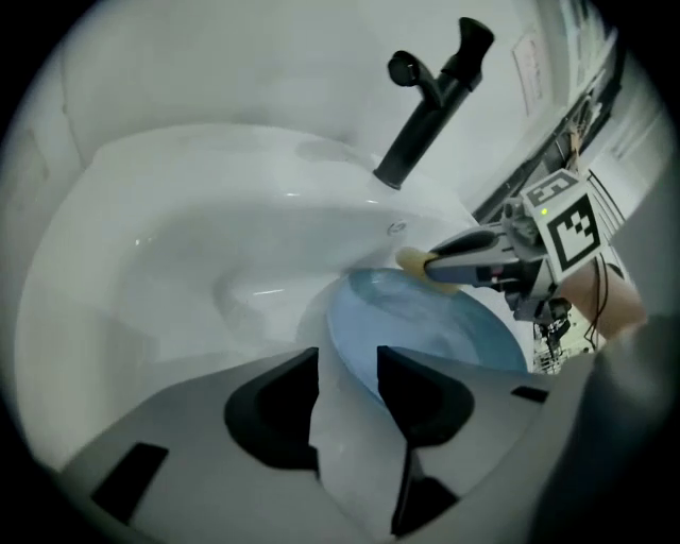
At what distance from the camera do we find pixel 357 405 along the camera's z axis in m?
0.162

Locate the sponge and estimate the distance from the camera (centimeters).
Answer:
(415, 264), 19.7 centimeters

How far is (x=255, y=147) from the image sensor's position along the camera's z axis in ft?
0.385

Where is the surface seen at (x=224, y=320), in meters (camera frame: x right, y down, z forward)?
(-0.120, 0.048, 0.140)

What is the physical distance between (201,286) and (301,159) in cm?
15.6

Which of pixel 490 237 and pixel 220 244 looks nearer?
pixel 220 244

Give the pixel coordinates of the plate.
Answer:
(436,334)

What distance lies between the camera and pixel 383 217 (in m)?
0.180

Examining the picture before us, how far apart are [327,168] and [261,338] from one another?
19.3cm

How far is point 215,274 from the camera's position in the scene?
0.125 metres

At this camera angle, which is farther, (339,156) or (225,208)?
(339,156)

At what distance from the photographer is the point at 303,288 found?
0.641 ft

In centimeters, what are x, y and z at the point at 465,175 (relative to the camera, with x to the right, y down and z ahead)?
(33.7, -26.6, 33.2)

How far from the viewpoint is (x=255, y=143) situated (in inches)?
4.68

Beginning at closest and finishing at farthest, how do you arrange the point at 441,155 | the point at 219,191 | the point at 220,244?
the point at 219,191 < the point at 220,244 < the point at 441,155

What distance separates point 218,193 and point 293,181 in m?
0.061

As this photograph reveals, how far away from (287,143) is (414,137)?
5.58 inches

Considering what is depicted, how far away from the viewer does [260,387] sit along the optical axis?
0.158ft

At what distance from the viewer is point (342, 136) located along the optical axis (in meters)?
0.181
